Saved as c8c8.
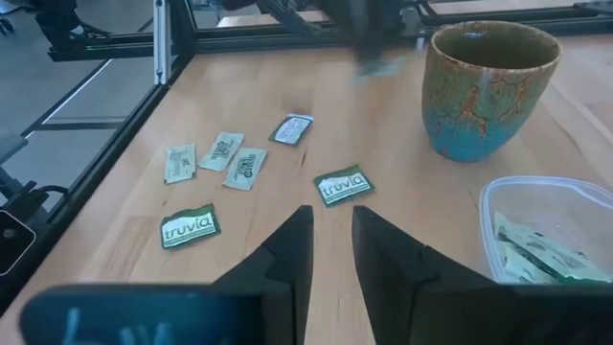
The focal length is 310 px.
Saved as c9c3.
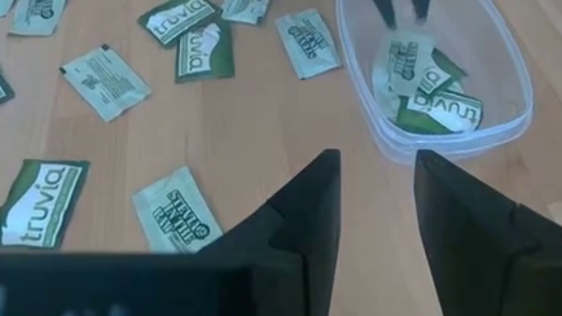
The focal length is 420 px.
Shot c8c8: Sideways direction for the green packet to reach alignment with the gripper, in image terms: right.
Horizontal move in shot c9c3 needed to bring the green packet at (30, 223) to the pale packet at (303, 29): right.
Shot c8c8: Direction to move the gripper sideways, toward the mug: right.
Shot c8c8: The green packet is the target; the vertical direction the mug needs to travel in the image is down.
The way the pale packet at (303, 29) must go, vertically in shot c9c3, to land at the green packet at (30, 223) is down.
